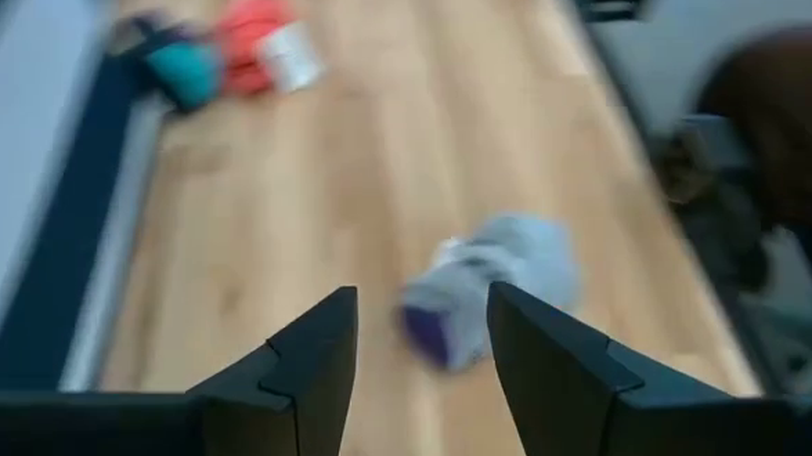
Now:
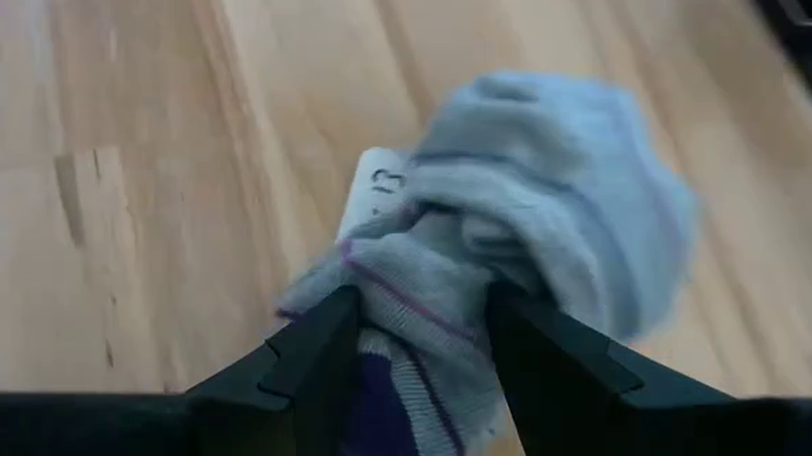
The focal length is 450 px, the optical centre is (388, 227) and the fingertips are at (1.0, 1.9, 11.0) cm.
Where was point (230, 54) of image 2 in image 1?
[393, 191]
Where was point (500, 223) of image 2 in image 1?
[500, 270]
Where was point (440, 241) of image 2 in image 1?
[471, 277]
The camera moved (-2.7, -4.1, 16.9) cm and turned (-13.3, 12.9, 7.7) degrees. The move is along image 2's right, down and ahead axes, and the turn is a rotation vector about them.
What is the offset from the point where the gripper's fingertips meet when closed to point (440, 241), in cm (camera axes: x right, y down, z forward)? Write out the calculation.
Match in image 1: (471, 277)
Lens distortion: small
With the camera's turn undone = (471, 277) rotated by (13.3, -12.9, -7.7) degrees = (368, 167)
Disparity in y = 167 − 241 = -74 px
Pixels from centre = 167 − 227 = -60 px
Depth = (focal length × move down − pixels from centre × move ahead) / disparity = (450 × (-4.1) − (-60) × 16.9) / (-74) = (-1845 − (-1014)) / (-74) = -831 / (-74) = 11.2 cm
Right of the camera = (x − centre x) × depth / focal length = (440 − 388) × 11.2 / 450 = 1.3 cm
Down from the camera = (y − centre y) × depth / focal length = (241 − 227) × 11.2 / 450 = 0.3 cm
Offset = (right, down, depth) − fingertips = (1.3, 0.3, 11.2) − (1.0, 1.9, 11.0) = (0.3, -1.6, 0.2) cm
If I closed now, would that point be between the fingertips? maybe
